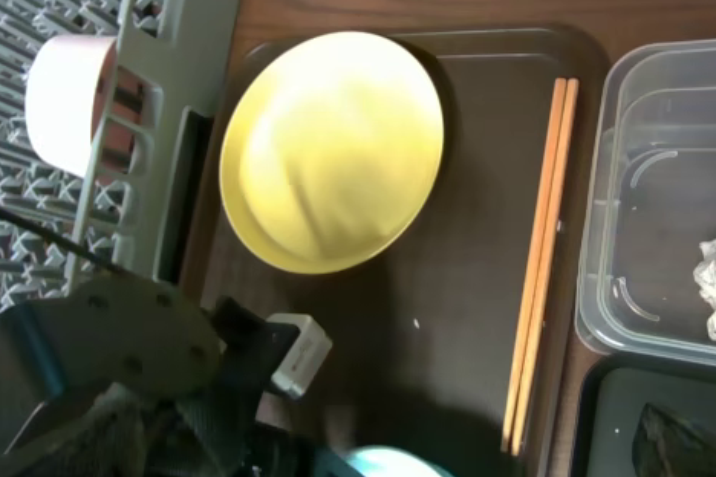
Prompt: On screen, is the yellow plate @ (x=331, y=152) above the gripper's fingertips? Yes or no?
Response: Yes.

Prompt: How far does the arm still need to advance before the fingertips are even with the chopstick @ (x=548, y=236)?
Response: 21.9 centimeters along the approach axis.

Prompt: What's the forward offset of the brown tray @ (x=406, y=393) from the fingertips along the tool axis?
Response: 19.6 centimeters.

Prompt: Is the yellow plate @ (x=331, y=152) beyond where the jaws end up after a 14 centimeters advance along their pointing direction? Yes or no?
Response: Yes.

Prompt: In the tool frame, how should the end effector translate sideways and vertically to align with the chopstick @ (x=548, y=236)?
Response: The gripper should go 10.2 centimeters right and 4.3 centimeters down.

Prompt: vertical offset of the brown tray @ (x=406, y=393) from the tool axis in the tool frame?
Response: The gripper should go 14.8 centimeters down.

